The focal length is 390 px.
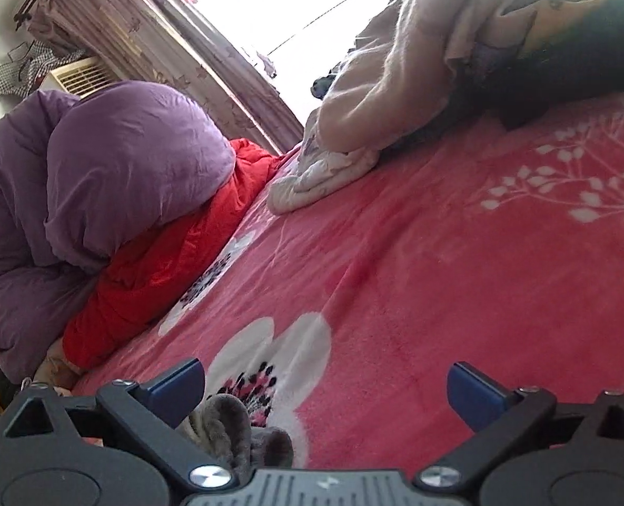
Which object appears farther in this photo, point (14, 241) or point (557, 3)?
point (14, 241)

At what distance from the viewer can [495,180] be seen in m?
0.301

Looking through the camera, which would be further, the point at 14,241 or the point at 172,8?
the point at 172,8

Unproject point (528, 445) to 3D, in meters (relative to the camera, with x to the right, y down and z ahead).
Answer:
(0.047, 0.041, 0.068)

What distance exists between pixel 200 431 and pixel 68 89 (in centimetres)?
220.1

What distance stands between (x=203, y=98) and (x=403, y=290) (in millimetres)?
2133

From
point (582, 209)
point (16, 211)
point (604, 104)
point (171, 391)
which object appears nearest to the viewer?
point (171, 391)

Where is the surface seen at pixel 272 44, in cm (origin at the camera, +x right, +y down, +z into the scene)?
(-34.6, -178.2, 301.5)

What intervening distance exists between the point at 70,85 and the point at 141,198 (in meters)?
1.683

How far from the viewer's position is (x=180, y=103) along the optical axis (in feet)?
2.692

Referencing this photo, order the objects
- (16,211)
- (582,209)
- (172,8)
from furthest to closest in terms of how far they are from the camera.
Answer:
(172,8)
(16,211)
(582,209)

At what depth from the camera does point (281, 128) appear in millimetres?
2257

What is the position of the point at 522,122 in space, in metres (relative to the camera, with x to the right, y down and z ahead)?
(0.207, -0.131, 0.334)

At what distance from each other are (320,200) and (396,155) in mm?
129

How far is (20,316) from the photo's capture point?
2.332ft

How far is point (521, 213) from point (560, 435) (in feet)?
0.692

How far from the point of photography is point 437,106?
1.288 ft

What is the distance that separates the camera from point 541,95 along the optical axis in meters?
0.301

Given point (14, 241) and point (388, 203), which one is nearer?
point (388, 203)

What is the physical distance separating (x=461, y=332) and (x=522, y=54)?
0.822ft

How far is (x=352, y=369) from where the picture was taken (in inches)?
10.05

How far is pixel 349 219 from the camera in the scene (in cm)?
42.5

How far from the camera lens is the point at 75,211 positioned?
0.658 metres
